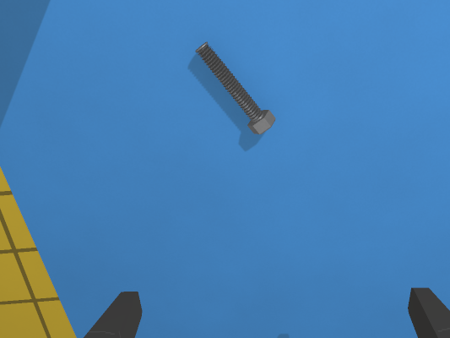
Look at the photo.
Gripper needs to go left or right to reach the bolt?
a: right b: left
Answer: b
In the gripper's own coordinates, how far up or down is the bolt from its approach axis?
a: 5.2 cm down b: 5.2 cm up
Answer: b
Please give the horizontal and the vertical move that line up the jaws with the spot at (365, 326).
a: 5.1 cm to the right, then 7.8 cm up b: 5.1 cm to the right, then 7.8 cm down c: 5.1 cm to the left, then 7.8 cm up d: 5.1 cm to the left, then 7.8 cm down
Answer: b
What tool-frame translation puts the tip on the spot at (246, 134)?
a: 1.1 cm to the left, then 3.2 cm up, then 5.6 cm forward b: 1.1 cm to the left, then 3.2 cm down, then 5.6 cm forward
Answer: a
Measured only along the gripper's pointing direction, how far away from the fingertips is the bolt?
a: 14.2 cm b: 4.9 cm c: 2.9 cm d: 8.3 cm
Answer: b
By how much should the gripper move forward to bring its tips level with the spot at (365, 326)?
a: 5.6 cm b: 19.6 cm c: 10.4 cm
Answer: a
